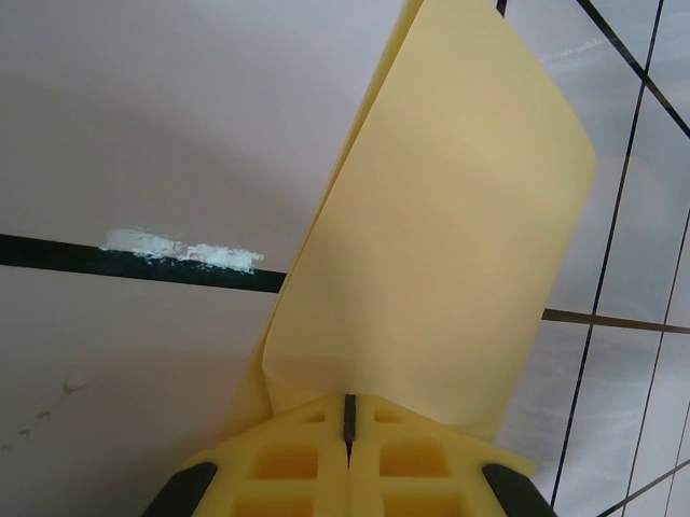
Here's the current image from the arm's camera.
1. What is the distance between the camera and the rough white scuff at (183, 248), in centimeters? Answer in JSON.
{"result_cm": 6.9}
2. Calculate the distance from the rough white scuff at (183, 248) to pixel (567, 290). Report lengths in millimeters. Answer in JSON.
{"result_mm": 139}
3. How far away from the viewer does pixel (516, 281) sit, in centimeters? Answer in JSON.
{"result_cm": 13.3}
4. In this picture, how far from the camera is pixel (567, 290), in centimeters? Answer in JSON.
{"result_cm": 15.5}
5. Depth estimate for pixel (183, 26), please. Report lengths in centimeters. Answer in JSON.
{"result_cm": 6.4}
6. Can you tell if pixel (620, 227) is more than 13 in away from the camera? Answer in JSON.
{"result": false}
